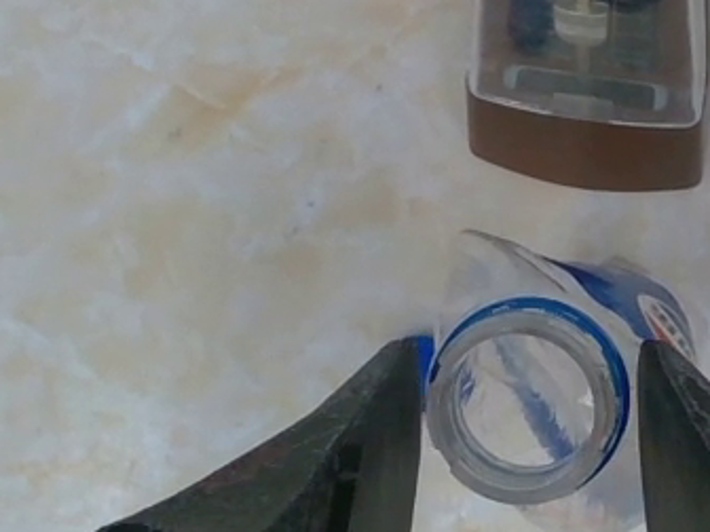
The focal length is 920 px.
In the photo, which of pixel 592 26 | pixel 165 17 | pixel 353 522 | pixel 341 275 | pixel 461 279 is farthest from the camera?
pixel 165 17

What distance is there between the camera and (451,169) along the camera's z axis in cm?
36.8

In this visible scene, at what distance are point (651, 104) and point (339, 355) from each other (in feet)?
0.525

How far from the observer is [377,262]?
371 millimetres

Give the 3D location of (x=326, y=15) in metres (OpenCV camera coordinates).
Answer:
(-0.011, -0.105, 0.389)

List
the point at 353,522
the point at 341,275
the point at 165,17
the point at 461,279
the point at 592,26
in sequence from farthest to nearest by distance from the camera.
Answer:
the point at 165,17 → the point at 341,275 → the point at 461,279 → the point at 592,26 → the point at 353,522

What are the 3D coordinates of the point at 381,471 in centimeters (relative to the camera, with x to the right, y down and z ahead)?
(0.4, 2.4, 11.1)

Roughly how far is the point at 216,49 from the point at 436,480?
19.9 cm

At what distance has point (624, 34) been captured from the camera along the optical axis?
249 millimetres

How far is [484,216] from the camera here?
0.362 metres

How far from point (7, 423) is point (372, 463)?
33.1cm

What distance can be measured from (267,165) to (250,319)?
6.3 centimetres

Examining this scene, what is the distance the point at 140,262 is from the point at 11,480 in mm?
99

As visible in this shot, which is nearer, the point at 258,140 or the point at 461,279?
the point at 461,279

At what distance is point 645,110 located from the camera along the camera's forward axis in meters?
0.284

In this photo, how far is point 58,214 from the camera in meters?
0.409

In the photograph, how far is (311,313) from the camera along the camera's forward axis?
376 mm

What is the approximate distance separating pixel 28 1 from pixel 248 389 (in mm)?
195

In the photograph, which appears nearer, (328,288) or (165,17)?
(328,288)

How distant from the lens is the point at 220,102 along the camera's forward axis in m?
0.397

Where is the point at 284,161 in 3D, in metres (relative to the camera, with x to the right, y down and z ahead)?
(-0.027, -0.043, 0.386)

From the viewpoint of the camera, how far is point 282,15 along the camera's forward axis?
0.395 metres
